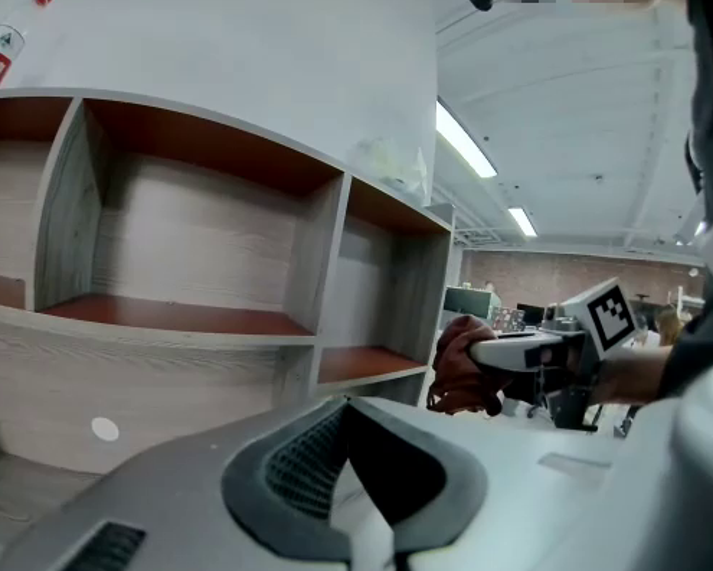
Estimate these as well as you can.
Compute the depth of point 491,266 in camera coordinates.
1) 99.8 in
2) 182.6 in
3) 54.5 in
2
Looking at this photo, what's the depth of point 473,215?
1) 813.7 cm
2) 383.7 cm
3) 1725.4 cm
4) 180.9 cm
2
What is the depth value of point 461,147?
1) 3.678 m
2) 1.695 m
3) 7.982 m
2
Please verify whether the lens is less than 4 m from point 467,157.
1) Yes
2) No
1
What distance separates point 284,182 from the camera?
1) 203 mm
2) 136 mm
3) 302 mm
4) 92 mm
3
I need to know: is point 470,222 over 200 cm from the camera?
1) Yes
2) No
1
